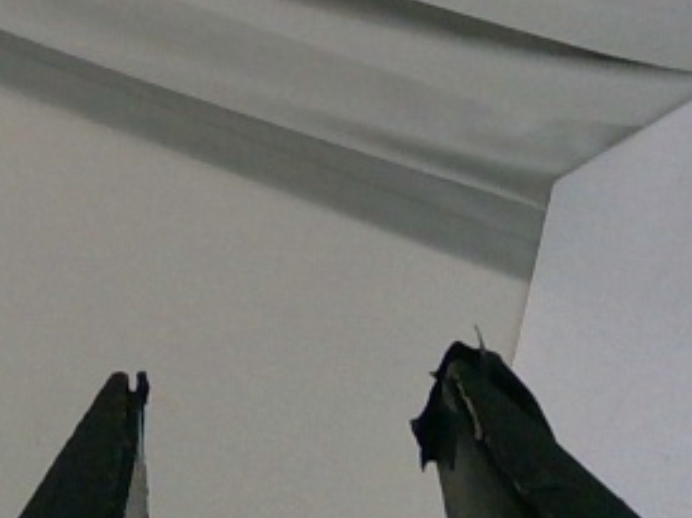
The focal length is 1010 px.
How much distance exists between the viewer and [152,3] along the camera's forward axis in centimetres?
71.7

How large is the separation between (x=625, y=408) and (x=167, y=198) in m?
0.396

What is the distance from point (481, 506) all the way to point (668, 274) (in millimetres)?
638

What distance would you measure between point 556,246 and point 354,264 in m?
0.166

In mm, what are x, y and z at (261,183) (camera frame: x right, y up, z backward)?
(-75, 67, -885)

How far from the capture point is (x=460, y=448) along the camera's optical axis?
0.311 ft

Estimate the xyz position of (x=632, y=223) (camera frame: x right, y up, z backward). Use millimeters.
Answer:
(201, 27, -764)

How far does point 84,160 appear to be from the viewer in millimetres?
850

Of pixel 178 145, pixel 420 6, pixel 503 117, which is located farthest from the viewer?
pixel 178 145

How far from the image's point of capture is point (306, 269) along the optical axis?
0.883m

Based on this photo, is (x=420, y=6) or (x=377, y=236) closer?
(x=420, y=6)

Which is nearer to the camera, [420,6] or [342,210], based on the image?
[420,6]

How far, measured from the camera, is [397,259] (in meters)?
0.903

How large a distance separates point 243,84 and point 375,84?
0.386 ft

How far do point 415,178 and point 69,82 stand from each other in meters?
0.319

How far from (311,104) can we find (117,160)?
17.5cm

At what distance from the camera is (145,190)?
0.859 m

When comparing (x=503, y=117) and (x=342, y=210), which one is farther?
(x=342, y=210)

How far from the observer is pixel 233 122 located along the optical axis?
2.907 feet

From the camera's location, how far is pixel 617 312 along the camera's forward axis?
2.454ft

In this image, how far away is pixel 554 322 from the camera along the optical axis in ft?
2.743

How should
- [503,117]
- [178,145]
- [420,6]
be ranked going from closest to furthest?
1. [420,6]
2. [503,117]
3. [178,145]

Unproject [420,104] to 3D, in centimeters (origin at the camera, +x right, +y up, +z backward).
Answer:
(5.7, 12.2, -80.3)
